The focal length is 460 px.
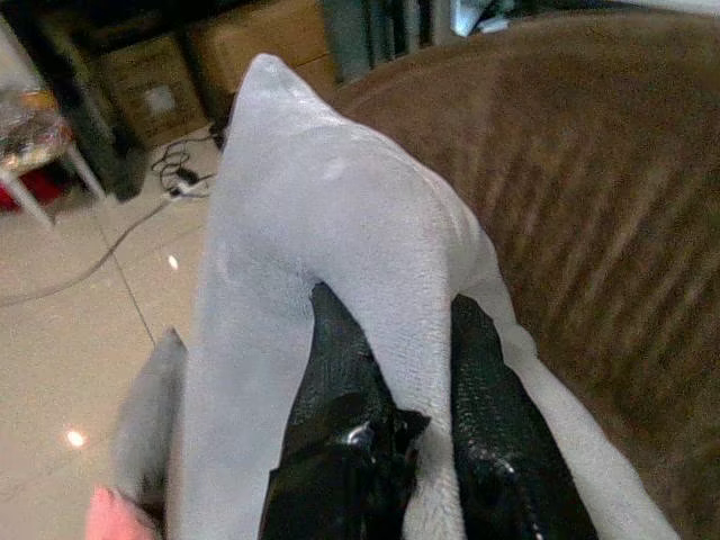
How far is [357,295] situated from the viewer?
7.1 cm

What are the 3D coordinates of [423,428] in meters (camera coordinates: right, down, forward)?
(0.008, 0.021, 0.060)

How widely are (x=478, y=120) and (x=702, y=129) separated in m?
0.215

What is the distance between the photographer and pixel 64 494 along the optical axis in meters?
0.923

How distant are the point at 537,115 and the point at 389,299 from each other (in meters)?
0.490

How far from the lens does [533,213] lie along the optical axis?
0.506 metres

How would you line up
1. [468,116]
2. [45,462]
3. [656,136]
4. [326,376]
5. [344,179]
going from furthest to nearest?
[45,462], [468,116], [656,136], [344,179], [326,376]

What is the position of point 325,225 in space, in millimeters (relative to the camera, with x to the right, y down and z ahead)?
(-6, -7, 86)

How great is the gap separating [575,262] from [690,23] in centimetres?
24.5

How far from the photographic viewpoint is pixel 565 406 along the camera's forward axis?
10.0 cm

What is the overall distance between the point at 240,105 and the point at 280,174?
6.7 centimetres

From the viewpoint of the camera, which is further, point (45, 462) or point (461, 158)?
point (45, 462)

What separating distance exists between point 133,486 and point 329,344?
0.626 m

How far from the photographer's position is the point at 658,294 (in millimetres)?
420

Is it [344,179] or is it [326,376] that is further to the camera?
[344,179]

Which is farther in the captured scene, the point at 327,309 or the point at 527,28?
the point at 527,28

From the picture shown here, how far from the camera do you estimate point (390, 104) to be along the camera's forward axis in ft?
1.832

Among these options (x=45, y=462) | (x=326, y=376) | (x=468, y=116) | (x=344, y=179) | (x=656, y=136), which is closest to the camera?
(x=326, y=376)

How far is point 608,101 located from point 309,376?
485 millimetres

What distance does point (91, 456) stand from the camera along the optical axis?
0.970 m

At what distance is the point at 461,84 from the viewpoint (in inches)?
21.00

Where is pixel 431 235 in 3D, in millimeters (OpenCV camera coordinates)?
(11, -5, 71)

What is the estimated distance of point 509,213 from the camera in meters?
0.529
